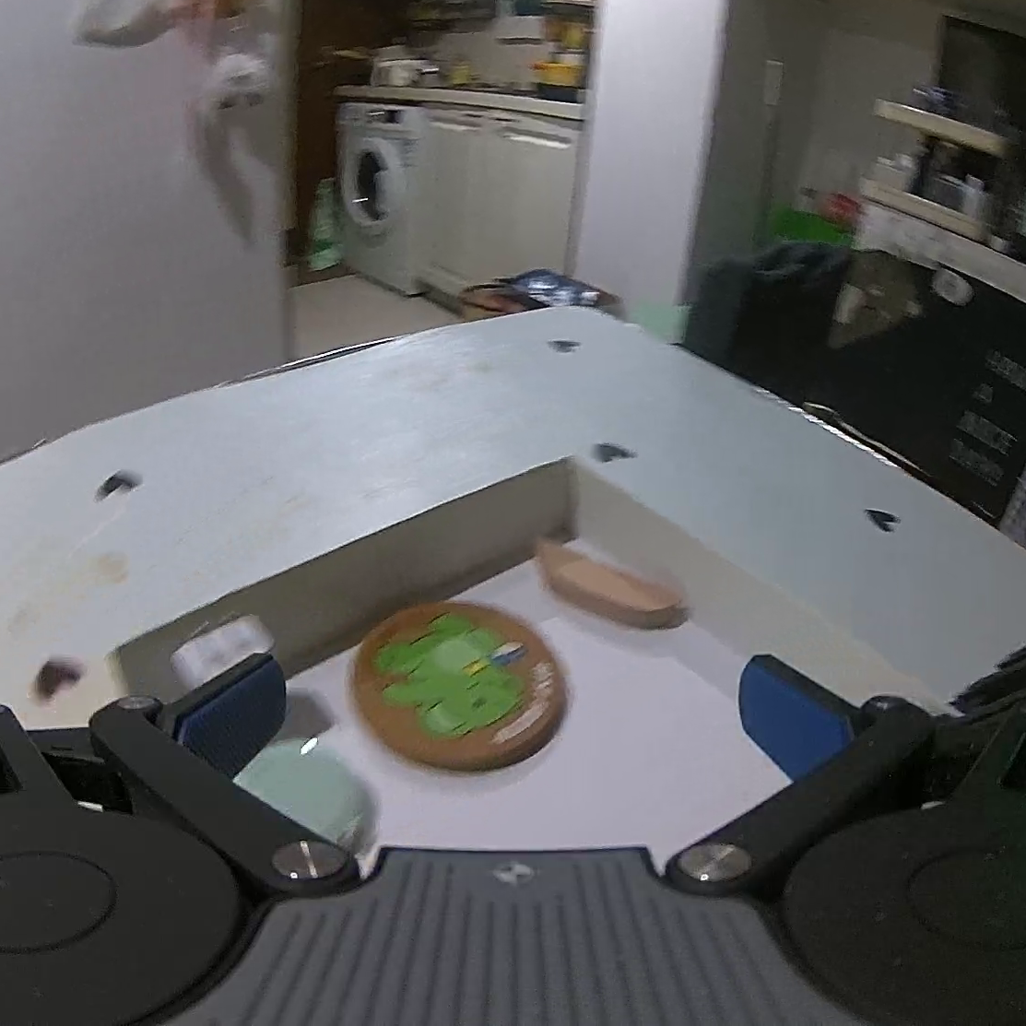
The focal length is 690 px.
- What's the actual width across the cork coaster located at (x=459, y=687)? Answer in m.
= 0.10
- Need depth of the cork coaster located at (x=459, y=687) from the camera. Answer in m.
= 0.30
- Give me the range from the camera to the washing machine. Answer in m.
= 2.55
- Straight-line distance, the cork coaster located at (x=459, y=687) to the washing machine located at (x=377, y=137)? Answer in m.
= 2.81
